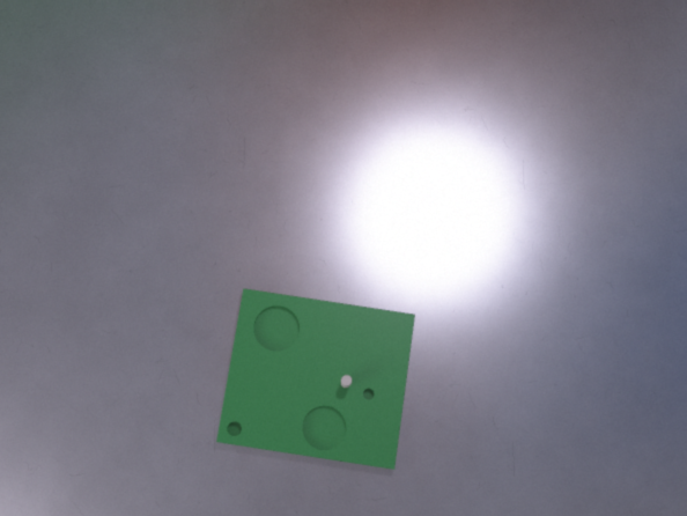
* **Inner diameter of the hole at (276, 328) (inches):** 1.5
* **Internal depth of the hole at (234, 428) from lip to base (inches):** 0.3
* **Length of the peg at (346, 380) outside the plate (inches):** 0.8
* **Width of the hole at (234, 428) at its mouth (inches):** 0.5
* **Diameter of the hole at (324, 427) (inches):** 1.5
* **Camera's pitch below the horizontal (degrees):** 76
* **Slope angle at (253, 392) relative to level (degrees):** 0
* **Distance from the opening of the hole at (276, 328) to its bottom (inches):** 0.2
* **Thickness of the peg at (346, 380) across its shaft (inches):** 0.3
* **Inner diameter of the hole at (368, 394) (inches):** 0.4
